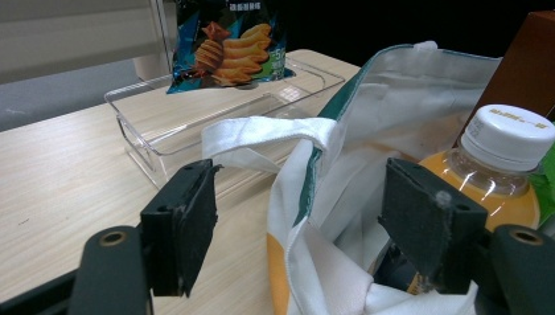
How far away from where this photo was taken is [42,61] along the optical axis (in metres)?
1.27

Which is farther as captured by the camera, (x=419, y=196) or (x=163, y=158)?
(x=163, y=158)

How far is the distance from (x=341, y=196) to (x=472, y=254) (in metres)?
0.23

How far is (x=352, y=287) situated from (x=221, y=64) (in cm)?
25.5

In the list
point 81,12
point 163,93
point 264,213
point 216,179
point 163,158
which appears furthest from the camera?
point 81,12

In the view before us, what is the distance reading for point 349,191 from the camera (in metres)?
0.31

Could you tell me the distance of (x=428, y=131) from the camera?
31.6 cm

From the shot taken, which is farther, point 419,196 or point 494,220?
point 494,220

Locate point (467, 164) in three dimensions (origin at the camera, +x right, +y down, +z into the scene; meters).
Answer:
(0.089, 0.003, 0.133)

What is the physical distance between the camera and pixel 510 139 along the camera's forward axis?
11.6 cm

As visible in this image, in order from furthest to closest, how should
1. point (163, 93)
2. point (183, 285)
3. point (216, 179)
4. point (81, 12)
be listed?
point (81, 12), point (163, 93), point (216, 179), point (183, 285)

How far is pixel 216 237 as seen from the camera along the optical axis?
0.878 feet

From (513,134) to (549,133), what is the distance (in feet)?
0.05

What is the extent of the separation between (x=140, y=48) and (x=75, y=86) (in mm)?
794

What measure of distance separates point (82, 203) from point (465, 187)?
33.3 centimetres

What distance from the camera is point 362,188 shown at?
0.31 metres

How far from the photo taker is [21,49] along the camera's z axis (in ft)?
3.94

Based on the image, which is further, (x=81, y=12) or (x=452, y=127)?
(x=81, y=12)

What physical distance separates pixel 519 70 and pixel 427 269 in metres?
0.20

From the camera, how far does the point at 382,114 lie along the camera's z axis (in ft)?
0.95

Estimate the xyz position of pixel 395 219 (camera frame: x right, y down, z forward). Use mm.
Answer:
(38, 20, 92)

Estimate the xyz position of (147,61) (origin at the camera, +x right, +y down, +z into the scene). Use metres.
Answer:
(-0.825, -0.608, 1.801)

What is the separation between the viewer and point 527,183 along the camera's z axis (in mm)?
131
